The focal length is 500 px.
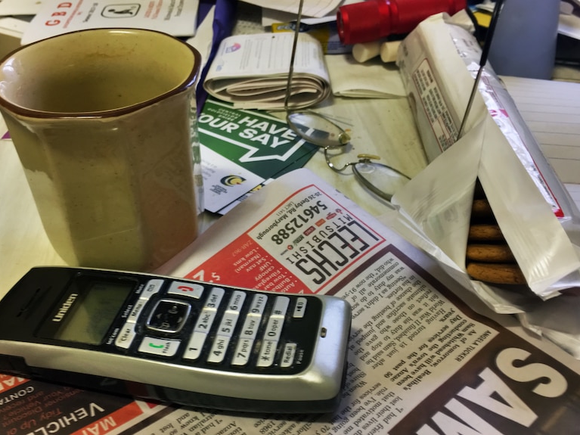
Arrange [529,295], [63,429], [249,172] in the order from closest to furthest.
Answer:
1. [63,429]
2. [529,295]
3. [249,172]

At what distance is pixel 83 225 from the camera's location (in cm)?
29

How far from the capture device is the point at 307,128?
1.56 feet

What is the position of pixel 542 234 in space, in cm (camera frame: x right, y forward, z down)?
(14, 28, 1)

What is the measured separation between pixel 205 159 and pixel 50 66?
151 mm

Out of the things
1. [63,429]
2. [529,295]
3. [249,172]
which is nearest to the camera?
[63,429]

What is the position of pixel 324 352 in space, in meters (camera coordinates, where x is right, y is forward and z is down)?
(0.02, 0.25, 0.07)

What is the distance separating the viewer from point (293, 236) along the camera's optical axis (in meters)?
0.35

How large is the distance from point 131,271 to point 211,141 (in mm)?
190

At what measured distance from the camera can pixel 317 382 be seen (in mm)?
237

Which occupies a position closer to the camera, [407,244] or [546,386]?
[546,386]

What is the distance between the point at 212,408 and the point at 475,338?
0.49 feet

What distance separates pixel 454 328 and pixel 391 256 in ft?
0.21

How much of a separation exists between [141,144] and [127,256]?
77 millimetres

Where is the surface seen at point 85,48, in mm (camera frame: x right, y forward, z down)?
(-134, 327, -111)

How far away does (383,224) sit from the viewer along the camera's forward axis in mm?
361

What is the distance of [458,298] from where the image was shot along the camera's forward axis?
0.31m

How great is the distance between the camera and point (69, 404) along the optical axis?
0.25m

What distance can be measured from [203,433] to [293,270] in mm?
119

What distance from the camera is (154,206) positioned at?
294 millimetres

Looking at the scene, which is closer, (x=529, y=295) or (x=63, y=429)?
(x=63, y=429)

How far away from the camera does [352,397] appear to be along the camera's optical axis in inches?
10.2
